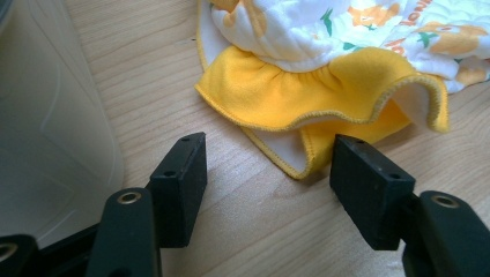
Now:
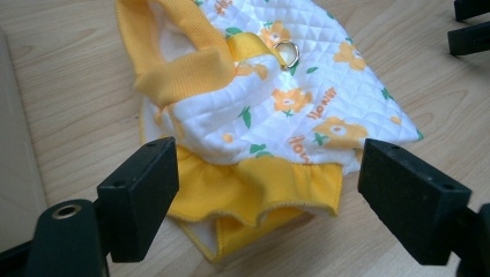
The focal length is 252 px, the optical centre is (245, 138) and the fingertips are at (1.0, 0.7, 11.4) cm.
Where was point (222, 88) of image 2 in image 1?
out of view
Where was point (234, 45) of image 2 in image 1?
out of view
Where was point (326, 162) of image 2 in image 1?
[428, 72]
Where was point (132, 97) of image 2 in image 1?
[186, 21]
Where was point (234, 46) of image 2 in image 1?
out of view
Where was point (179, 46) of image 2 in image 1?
out of view
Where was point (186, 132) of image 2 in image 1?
[269, 23]
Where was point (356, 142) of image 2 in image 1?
[474, 42]
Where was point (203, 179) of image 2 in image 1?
[280, 91]
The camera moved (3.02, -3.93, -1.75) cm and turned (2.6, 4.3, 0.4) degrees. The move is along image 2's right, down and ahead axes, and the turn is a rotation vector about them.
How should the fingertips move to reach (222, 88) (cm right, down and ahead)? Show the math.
In image 1: out of view, so can't triangulate
Depth: about 13.2 cm
Right of the camera = (x - centre x) * depth / focal length = (222 - 245) * 13.2 / 252 = -1.2 cm
Down from the camera = (y - centre y) * depth / focal length = (88 - 138) * 13.2 / 252 = -2.6 cm
From the fingertips = (right, down, depth) - fingertips = (-1.2, -2.6, 13.2) - (1.0, 0.7, 11.4) = (-2.2, -3.3, 1.8) cm
If I closed now, would that point be between the fingertips? no
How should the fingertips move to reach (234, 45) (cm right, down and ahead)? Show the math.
In image 1: out of view, so can't triangulate
Depth: about 16.8 cm
Right of the camera = (x - centre x) * depth / focal length = (234 - 245) * 16.8 / 252 = -0.7 cm
Down from the camera = (y - centre y) * depth / focal length = (45 - 138) * 16.8 / 252 = -6.2 cm
From the fingertips = (right, down, depth) - fingertips = (-0.7, -6.2, 16.8) - (1.0, 0.7, 11.4) = (-1.7, -6.9, 5.4) cm
If I closed now, would that point be between the fingertips? no
